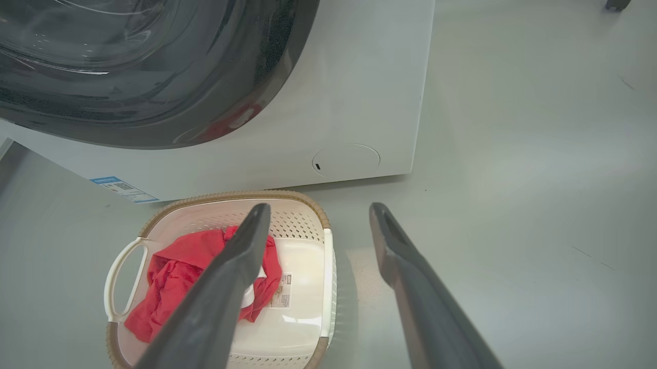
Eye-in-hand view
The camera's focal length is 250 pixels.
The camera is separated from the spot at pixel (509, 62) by 53.3 cm.
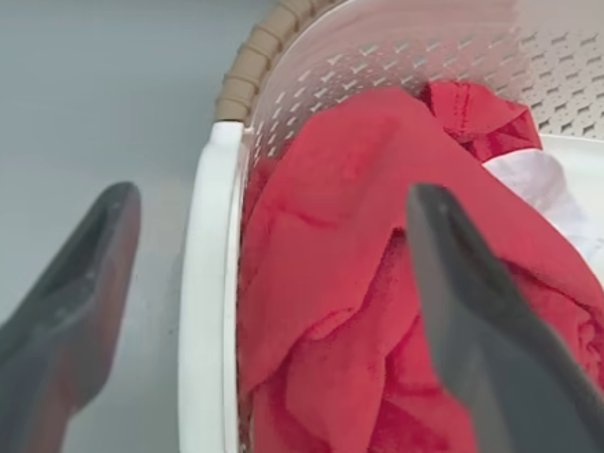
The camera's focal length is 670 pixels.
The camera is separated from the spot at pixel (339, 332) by 20.0 cm.
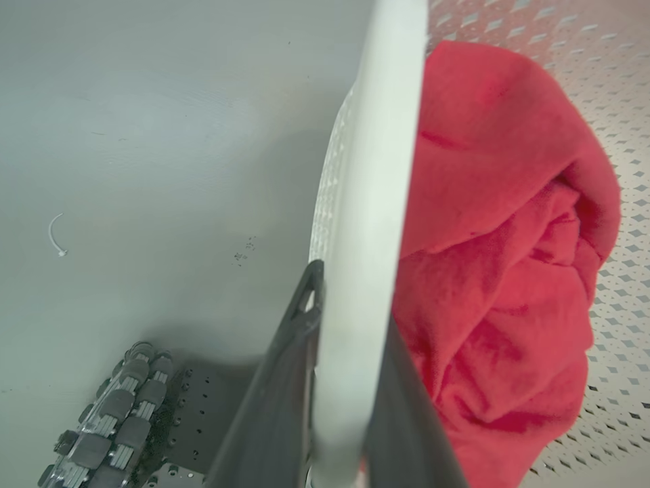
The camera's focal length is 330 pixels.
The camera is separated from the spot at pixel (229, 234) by 36.0 cm.
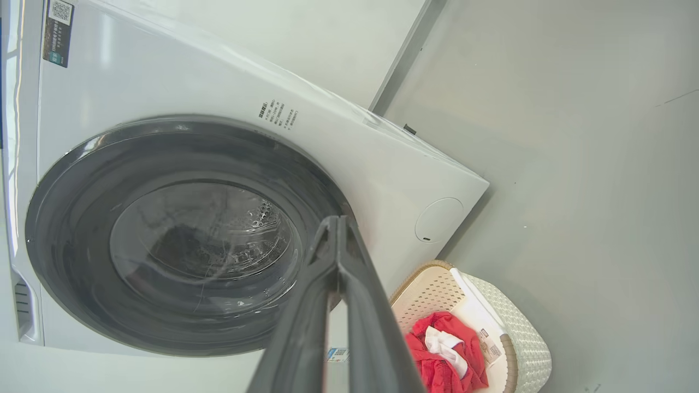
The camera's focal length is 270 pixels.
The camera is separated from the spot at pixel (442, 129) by 77.6 cm.
